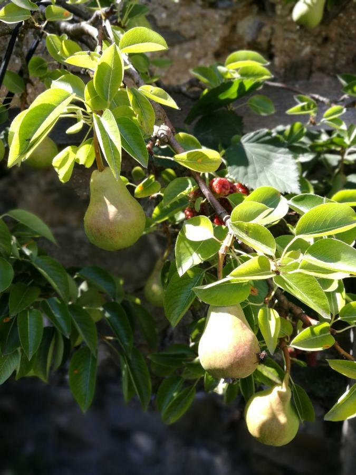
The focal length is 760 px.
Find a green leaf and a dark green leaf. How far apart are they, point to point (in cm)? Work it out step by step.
Green leaf: at (38, 122), depth ≈ 69.6 cm
Dark green leaf: at (83, 377), depth ≈ 90.0 cm
Offset across the image ≈ 27.0 cm
Depth offset = 90.0 - 69.6 = 20.4 cm
Total distance = √(offset across the image² + depth offset²) = √(27.0² + 20.4²) = 33.8 cm
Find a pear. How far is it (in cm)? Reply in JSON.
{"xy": [112, 213], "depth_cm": 74.9}
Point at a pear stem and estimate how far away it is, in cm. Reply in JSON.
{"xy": [97, 152], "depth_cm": 77.0}
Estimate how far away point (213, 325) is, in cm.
69.5
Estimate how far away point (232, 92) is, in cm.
95.6
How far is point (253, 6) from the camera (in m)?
1.163
